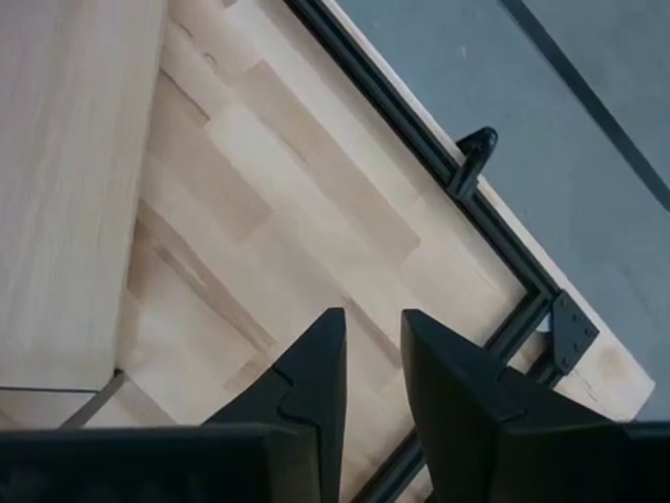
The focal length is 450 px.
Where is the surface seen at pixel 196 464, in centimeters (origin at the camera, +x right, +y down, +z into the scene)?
(-1.1, 1.6, 3.5)

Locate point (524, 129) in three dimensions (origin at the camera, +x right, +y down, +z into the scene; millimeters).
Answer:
(632, -409, 1502)

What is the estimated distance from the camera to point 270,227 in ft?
1.30

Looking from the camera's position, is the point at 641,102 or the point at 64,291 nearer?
the point at 64,291

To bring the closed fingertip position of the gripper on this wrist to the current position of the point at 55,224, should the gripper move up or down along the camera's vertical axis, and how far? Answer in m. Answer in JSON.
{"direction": "up", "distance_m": 0.037}

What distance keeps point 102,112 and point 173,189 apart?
0.256 feet

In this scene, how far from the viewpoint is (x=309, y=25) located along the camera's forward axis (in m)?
0.42

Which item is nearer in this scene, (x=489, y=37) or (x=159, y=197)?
(x=159, y=197)

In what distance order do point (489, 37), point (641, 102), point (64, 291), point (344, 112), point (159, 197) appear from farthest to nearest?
point (641, 102) > point (489, 37) > point (344, 112) > point (159, 197) > point (64, 291)

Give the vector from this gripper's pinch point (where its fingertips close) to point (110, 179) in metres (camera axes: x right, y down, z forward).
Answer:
(-0.172, -0.070, 0.217)

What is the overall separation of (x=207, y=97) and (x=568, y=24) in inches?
66.52

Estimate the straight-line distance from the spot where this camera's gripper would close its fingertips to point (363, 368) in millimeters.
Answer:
311

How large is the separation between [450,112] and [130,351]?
129.6cm

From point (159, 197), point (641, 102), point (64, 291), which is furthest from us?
point (641, 102)

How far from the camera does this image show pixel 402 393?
16.30 inches

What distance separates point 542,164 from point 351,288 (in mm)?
1330

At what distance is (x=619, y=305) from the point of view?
60.43 inches

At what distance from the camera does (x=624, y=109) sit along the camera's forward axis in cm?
164.0

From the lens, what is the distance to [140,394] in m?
0.36

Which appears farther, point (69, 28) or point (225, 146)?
point (225, 146)

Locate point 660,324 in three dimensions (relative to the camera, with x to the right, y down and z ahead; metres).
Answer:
(1.159, 0.260, 1.583)

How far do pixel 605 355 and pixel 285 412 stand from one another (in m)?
0.52

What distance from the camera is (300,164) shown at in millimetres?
410

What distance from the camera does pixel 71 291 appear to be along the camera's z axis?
0.31 metres

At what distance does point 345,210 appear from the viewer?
0.42m

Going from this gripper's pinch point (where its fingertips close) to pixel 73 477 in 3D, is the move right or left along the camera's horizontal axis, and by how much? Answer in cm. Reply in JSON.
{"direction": "left", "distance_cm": 3.3}

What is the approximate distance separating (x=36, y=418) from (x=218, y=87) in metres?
0.30
